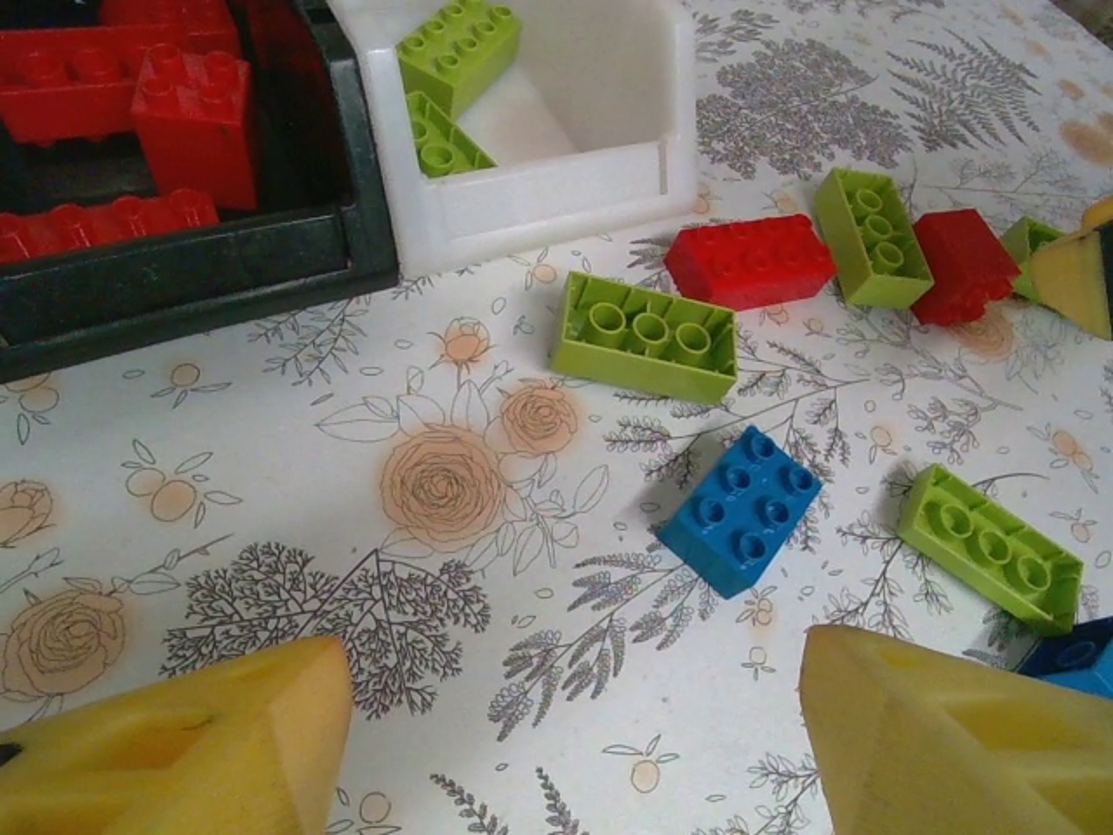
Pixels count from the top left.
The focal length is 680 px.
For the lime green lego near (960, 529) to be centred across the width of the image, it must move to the left.
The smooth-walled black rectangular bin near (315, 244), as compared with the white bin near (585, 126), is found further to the left in the image.
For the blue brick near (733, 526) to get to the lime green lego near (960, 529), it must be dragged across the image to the right.
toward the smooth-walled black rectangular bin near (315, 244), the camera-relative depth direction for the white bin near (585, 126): closer
